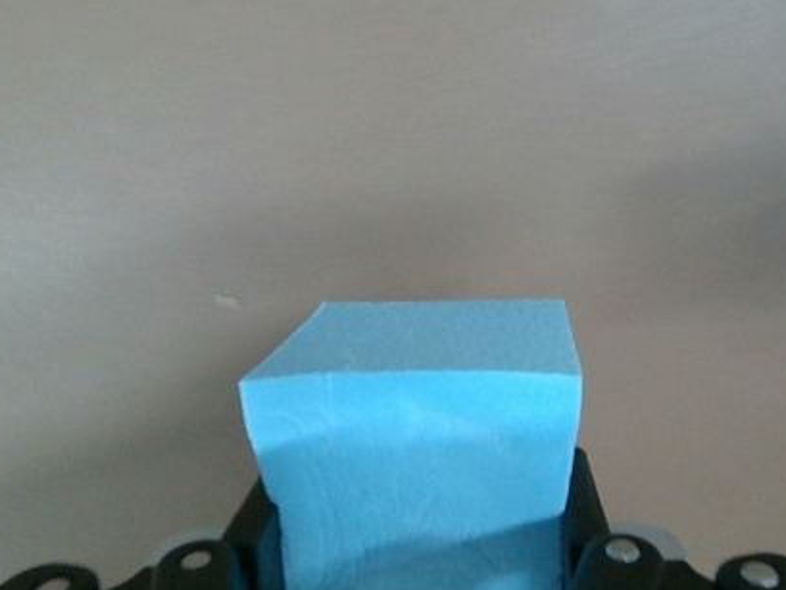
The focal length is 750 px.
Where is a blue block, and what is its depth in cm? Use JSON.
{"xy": [410, 425], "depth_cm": 12.9}
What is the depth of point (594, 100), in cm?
32.8
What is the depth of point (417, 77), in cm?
32.9
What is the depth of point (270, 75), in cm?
32.9
